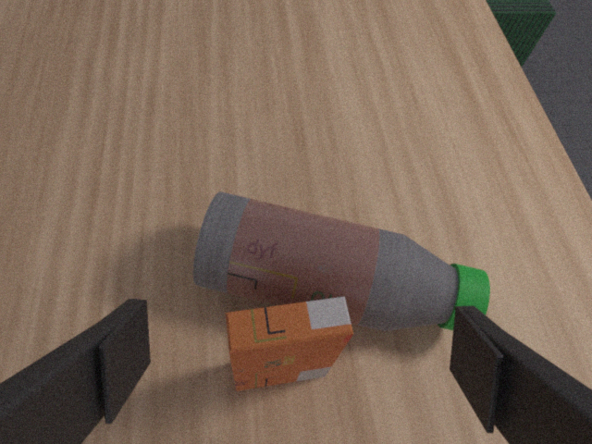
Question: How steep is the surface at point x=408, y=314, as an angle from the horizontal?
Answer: ~65°.

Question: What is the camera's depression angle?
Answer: ~59°.

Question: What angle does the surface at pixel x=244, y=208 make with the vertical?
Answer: ~69°.

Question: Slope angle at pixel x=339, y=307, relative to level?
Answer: ~0°.

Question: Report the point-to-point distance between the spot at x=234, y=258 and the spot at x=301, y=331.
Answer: ~5.5 centimetres.

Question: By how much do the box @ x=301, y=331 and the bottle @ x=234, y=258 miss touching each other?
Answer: ~0.9 centimetres.

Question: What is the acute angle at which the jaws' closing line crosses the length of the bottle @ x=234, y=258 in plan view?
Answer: ~11°.

